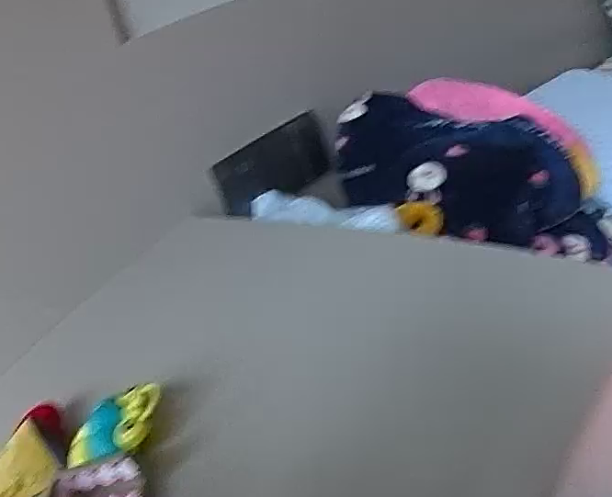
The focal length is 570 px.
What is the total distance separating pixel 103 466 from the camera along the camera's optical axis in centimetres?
27.5

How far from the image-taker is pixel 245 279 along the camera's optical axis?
0.461 metres

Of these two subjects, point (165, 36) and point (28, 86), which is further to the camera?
point (165, 36)

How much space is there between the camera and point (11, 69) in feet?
1.580

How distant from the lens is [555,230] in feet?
1.851

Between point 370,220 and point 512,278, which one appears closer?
point 512,278

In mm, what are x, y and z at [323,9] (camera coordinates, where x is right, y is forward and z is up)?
(7, 746, 338)

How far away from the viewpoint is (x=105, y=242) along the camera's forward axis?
580 millimetres

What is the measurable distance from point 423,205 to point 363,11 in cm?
39.1

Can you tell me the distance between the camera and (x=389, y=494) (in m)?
0.231

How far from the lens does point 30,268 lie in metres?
0.523

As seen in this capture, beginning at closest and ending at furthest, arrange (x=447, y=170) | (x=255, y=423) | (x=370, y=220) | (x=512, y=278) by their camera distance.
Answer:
(x=255, y=423) → (x=512, y=278) → (x=370, y=220) → (x=447, y=170)

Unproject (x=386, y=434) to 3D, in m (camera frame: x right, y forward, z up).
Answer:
(0.038, 0.263, -0.091)

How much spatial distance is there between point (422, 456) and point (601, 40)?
166.4 centimetres

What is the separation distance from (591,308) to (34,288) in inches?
19.65

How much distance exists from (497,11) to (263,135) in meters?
0.650

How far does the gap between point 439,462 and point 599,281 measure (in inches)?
6.28

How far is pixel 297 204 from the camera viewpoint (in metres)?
0.687

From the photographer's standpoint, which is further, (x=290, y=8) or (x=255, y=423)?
(x=290, y=8)

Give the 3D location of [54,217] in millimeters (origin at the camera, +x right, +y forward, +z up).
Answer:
(-257, 537, 45)

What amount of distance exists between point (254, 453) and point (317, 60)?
596 mm

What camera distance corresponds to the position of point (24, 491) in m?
0.298

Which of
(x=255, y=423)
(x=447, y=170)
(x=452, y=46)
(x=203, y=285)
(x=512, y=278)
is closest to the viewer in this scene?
(x=255, y=423)
